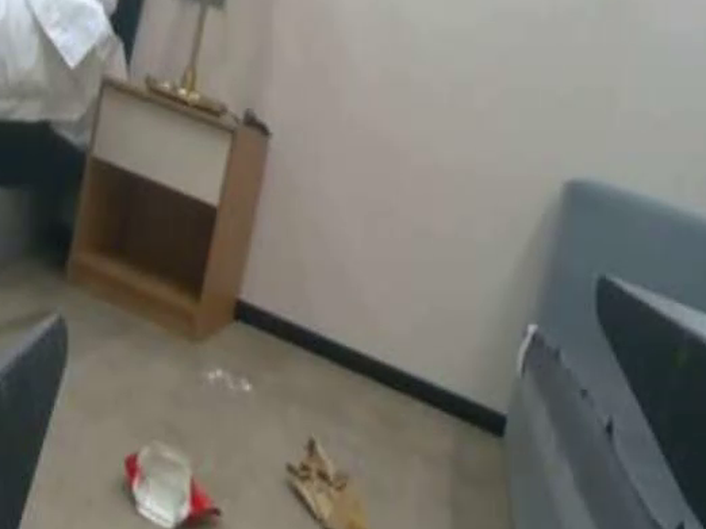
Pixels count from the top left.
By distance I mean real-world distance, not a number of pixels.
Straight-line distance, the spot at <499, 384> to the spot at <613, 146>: 0.6 m.
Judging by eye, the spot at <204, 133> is 1.6 m from the camera.
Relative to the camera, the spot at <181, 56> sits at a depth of 2.0 m.
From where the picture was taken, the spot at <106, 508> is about 0.9 m away.
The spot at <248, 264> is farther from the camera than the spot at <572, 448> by 1.0 m.
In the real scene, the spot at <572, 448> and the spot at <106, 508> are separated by 0.7 m, point to point.
